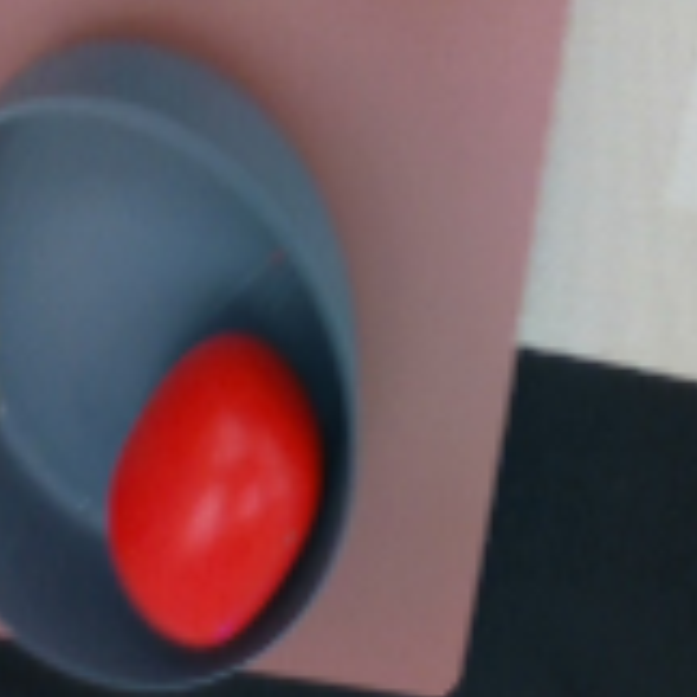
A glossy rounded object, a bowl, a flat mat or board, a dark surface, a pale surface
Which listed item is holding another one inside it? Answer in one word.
Bowl
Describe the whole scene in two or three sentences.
A smooth, shiny red object shaped like an egg or small tomato rests inside a blue-grey bowl that is cut off by the left edge of the photo. The bowl sits on a flat, dusty-pink mat or board. To the right, a pale off-white surface meets a very dark one.
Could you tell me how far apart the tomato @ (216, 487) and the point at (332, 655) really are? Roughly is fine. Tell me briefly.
Looks like 9 cm.
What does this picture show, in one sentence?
It shows a slightly blurry close view of a shiny red, rounded object lying in a blue-grey bowl on a pinkish flat surface.
